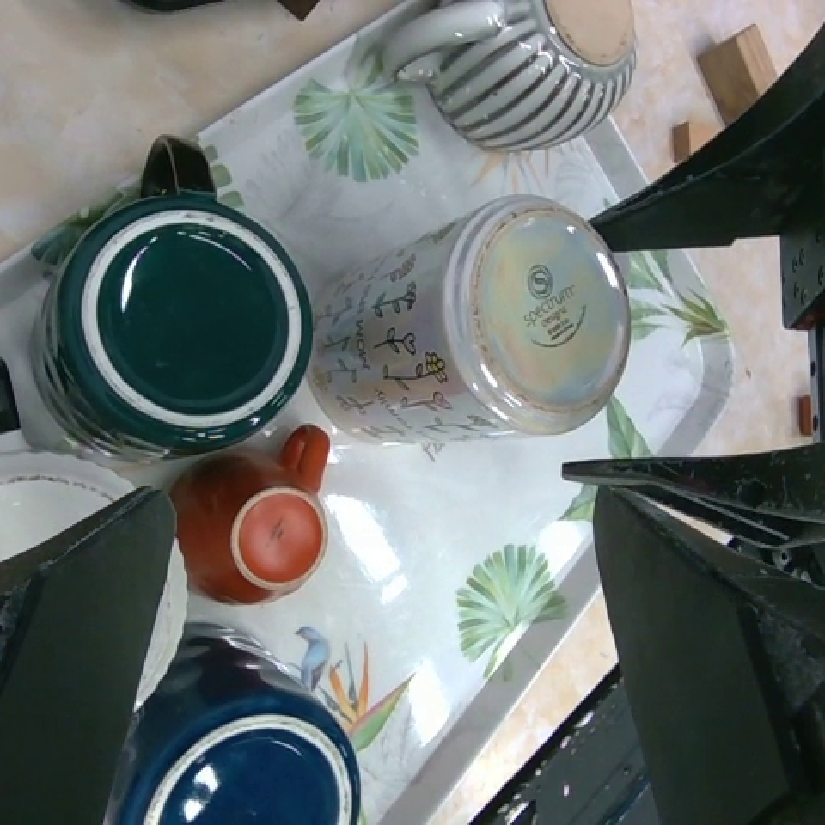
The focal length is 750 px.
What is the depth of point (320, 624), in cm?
33.9
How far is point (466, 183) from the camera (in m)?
0.396
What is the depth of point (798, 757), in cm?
7.7
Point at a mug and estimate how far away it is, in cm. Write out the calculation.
Position in the image: (521, 64)
Edges: (397, 75), (631, 75)
Apparent span = 631 - 397 = 234 px
True span ~ 11.3 cm
Distance = focal length * true span / apparent span = 750 * 11.3 / 234 = 36.2 cm
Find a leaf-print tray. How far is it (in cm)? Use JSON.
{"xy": [420, 628], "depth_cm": 36.6}
